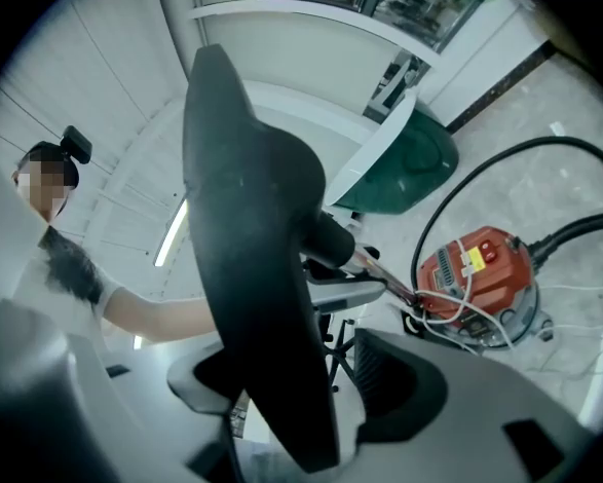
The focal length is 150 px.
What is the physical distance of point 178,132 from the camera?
153.2 centimetres

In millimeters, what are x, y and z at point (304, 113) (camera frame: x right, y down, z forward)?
(30, -1321, 1353)

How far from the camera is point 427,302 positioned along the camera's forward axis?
30.5 cm

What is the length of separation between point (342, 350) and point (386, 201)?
1.228 meters

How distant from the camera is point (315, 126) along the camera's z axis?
5.180 feet

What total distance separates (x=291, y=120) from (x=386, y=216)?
1576 mm

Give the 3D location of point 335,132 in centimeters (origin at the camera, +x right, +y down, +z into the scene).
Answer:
(37.9, -124.2, 154.1)

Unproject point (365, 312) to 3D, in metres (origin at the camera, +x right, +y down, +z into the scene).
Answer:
(0.540, 0.601, 1.176)

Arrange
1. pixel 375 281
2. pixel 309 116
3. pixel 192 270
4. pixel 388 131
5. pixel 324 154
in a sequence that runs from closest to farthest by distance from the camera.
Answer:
pixel 375 281 < pixel 388 131 < pixel 309 116 < pixel 324 154 < pixel 192 270

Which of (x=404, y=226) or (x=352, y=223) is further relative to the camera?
(x=352, y=223)

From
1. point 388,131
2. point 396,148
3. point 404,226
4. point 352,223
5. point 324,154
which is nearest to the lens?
point 396,148

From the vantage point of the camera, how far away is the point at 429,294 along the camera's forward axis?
295 millimetres

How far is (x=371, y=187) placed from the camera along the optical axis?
110.7 cm

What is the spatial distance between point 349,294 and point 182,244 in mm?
3473

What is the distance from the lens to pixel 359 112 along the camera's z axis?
4.127 ft

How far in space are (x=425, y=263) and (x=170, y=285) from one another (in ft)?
12.647

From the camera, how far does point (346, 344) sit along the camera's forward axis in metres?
0.958

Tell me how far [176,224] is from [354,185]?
2.361 meters

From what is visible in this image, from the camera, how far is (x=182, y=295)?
3.088 m

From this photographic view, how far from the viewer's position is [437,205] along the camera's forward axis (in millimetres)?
866

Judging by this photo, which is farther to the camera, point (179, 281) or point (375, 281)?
point (179, 281)

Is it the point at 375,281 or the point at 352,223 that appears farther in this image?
the point at 352,223

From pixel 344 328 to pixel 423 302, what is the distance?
109.4 cm
